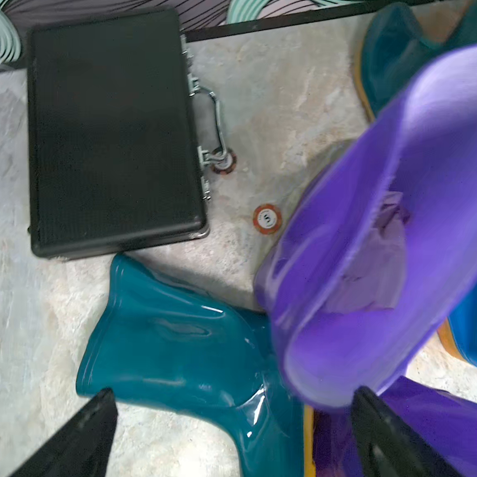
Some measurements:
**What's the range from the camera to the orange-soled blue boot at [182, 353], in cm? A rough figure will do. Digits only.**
32

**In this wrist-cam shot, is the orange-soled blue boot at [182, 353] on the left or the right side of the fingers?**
left

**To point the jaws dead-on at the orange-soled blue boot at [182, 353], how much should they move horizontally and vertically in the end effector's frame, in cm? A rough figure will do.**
left 6; down 17

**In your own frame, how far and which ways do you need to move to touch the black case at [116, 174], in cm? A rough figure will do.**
left 14; up 0; forward 27

